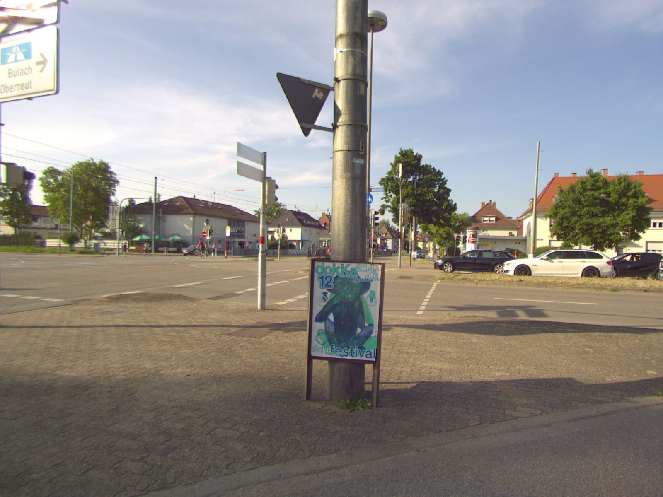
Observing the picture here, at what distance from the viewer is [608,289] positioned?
13.8 meters

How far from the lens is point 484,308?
971cm

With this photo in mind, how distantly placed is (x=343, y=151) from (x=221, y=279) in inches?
468

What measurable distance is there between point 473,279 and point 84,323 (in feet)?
42.8

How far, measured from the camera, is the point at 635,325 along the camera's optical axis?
25.7 feet

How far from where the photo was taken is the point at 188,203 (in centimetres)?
7417

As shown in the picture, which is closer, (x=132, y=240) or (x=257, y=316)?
(x=257, y=316)

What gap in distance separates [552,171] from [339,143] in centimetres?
6121

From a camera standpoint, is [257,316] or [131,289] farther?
[131,289]

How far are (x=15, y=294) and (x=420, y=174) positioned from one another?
47.6 metres

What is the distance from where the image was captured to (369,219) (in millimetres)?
19978

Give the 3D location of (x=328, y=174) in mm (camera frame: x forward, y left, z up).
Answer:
(3750, 22, 651)

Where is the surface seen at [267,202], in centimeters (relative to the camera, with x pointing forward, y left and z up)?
(929, 143, 100)

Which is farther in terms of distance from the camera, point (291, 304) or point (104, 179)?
point (104, 179)

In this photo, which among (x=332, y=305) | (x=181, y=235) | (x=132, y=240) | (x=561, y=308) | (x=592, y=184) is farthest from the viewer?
(x=181, y=235)

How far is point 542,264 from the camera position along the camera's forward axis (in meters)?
19.3

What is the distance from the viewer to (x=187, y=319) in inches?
292

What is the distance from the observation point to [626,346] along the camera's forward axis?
557 cm

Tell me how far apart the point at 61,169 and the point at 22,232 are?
50.6ft

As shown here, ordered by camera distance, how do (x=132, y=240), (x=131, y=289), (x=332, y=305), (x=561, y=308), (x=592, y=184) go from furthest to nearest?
(x=132, y=240) → (x=592, y=184) → (x=131, y=289) → (x=561, y=308) → (x=332, y=305)

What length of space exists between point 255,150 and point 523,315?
6794 mm

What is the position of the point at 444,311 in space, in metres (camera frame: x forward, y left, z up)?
(8.54, -2.40, -1.28)

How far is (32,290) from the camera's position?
1082 centimetres
